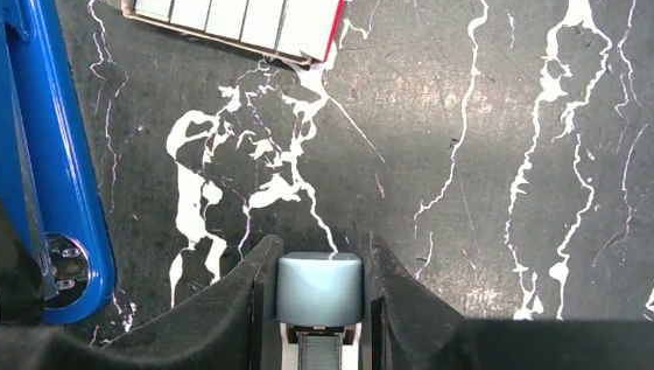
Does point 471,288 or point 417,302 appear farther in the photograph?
point 471,288

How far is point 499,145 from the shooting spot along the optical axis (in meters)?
0.19

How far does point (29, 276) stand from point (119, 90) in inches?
3.18

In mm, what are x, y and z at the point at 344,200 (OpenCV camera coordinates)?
(7, 6, 190)

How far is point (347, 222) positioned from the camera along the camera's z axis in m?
0.19

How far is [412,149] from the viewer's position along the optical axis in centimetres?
18.7

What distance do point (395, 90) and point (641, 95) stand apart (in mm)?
92

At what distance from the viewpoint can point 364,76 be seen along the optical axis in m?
0.19

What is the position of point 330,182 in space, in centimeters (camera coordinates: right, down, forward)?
(0.2, -0.1, 19.0)

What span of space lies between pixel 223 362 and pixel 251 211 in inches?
4.85

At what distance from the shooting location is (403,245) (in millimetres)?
190

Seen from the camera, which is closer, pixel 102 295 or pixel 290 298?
pixel 290 298

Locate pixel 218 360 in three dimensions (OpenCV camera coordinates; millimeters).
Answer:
(-15, 24, 69)

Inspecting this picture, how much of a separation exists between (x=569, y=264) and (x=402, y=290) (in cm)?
11.7

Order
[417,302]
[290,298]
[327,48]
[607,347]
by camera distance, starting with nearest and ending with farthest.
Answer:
[607,347]
[417,302]
[290,298]
[327,48]

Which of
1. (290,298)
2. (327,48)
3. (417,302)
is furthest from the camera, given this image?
(327,48)

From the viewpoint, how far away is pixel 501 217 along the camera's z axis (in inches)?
7.39

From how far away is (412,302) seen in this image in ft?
0.30

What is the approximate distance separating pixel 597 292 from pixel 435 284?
0.06 meters

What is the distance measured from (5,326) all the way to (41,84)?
88mm

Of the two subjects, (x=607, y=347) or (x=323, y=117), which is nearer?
(x=607, y=347)

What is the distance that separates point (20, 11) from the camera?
17.8cm

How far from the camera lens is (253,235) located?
19.3 centimetres
